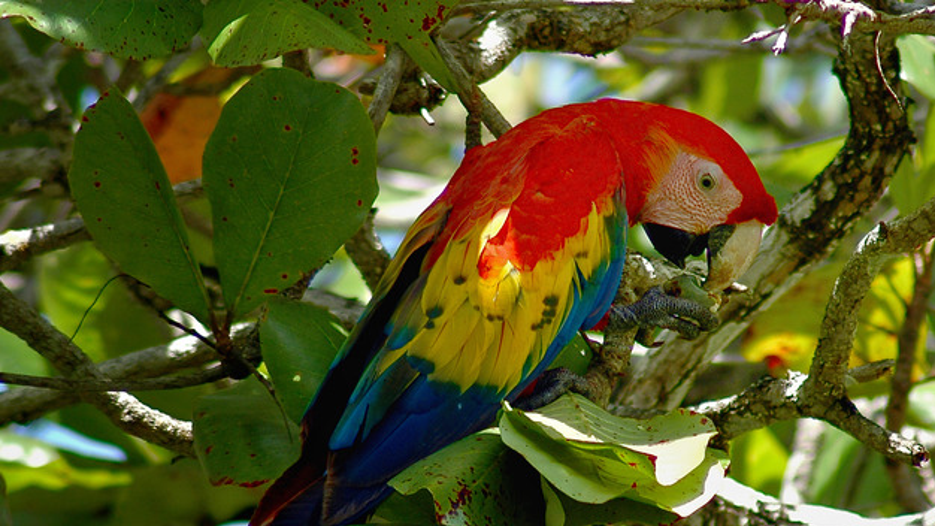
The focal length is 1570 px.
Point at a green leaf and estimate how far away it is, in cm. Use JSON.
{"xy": [284, 183], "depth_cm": 103.8}
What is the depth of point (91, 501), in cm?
140.8
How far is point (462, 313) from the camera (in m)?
1.101
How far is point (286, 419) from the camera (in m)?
1.062
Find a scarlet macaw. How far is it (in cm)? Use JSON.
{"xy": [511, 289], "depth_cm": 111.2}
